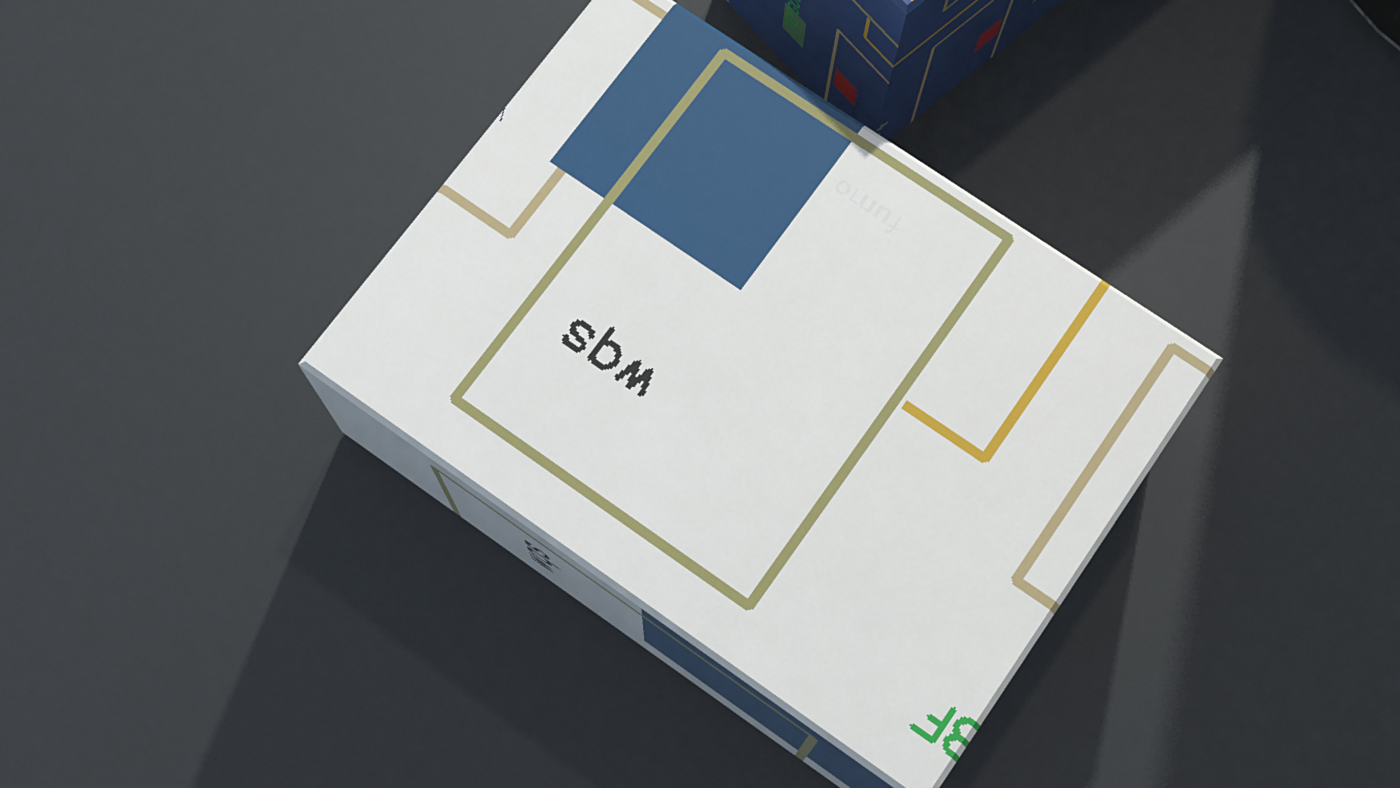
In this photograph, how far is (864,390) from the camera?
0.836ft

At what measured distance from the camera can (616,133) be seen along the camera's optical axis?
26.5cm

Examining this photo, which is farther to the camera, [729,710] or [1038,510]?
[729,710]

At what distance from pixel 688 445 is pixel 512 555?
0.152 feet

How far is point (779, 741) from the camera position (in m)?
0.275

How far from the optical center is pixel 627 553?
248mm

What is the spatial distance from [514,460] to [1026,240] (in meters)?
0.077

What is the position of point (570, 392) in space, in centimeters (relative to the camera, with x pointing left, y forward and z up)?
(1.7, 25.4, 0.0)

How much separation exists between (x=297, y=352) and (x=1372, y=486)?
0.548 feet

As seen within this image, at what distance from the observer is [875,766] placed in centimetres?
24.1

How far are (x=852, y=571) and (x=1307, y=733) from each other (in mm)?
82

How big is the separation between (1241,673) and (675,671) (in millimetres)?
84

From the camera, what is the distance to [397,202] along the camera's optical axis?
0.988 feet

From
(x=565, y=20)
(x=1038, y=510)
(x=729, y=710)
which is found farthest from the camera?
(x=565, y=20)

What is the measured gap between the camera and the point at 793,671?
0.244m

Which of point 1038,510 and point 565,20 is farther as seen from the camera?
point 565,20

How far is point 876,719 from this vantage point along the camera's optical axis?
0.243m

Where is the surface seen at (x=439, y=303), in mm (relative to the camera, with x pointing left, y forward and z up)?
(35, 257, 12)

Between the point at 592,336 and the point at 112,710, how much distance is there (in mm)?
93

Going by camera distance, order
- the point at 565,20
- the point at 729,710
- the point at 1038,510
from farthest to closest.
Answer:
the point at 565,20
the point at 729,710
the point at 1038,510

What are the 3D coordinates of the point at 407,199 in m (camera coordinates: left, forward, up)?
(0.047, 0.301, 0.031)

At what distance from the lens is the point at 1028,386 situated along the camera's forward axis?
10.05 inches
